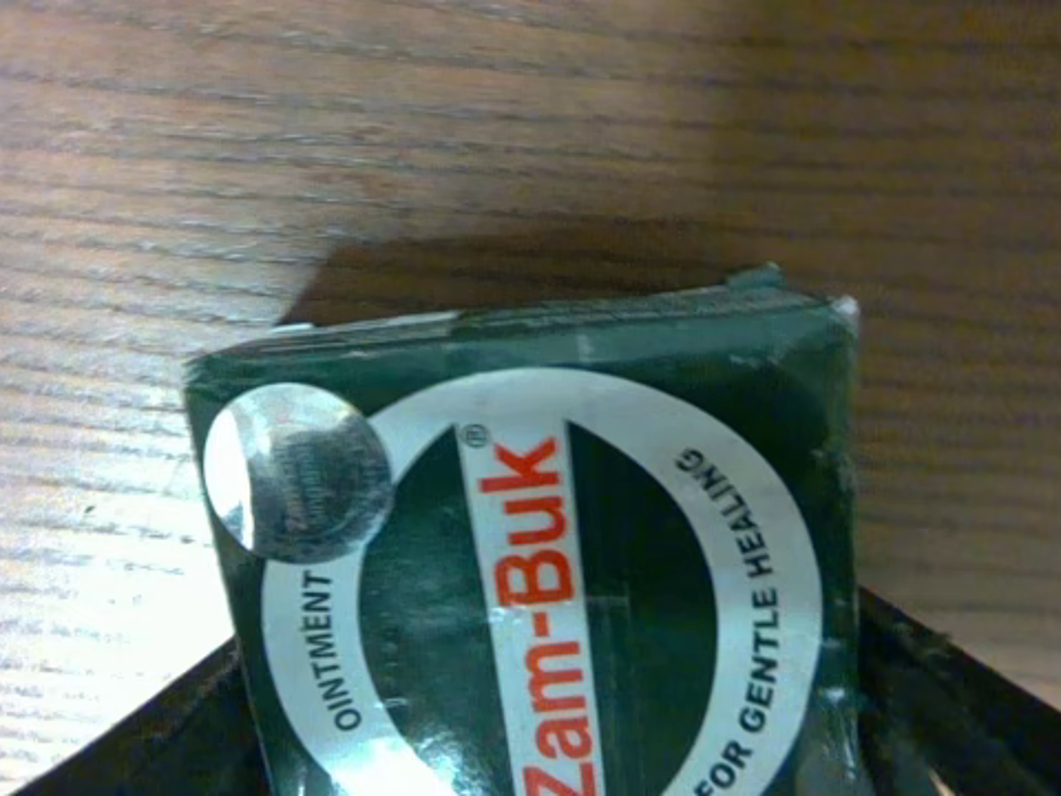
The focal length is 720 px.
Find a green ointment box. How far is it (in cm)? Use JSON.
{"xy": [531, 489], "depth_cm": 6.4}
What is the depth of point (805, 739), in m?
0.071
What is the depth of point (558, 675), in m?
0.068
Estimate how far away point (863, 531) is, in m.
0.093
